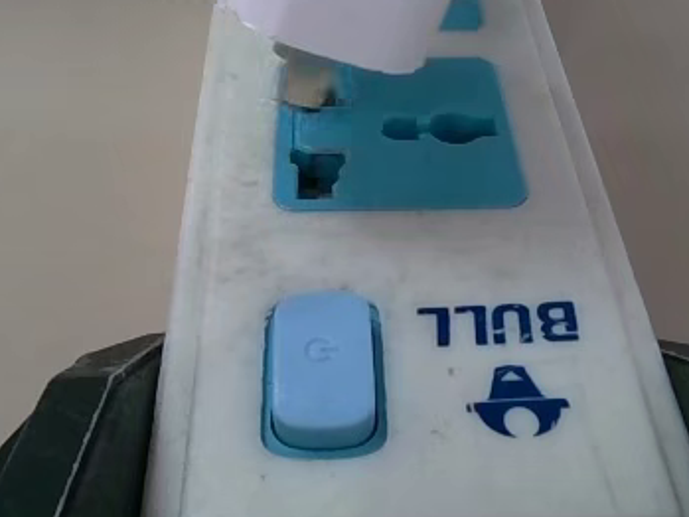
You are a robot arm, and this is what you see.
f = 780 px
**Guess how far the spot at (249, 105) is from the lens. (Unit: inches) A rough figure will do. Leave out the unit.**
4

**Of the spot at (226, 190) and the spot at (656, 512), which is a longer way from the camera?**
spot at (226, 190)

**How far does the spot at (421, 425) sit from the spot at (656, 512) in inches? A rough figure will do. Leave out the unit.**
1

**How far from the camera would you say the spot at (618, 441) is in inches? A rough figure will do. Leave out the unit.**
3

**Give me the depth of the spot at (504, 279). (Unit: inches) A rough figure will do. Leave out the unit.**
4

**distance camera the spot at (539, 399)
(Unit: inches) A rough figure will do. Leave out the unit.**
3

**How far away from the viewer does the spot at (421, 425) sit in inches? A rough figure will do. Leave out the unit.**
3

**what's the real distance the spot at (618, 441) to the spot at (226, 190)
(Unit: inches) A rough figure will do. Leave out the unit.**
2

